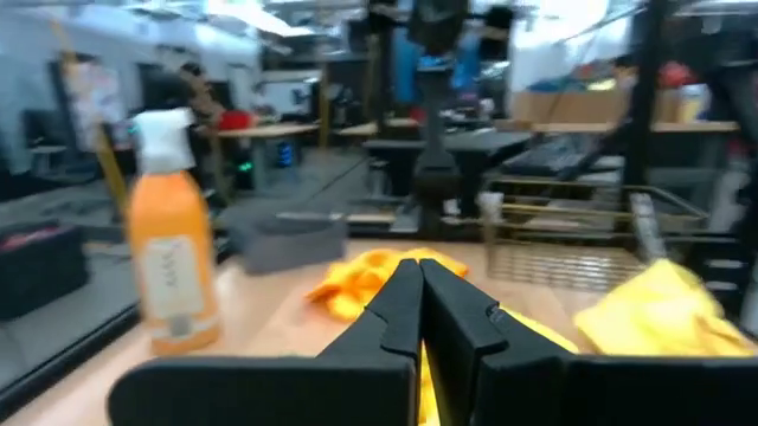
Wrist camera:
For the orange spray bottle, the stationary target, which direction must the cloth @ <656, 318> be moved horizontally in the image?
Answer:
left
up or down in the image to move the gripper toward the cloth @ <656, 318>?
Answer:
down
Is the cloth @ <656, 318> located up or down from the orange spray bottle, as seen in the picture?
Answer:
down
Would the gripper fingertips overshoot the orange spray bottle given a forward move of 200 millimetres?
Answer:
no
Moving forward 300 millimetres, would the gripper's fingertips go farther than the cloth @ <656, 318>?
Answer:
yes
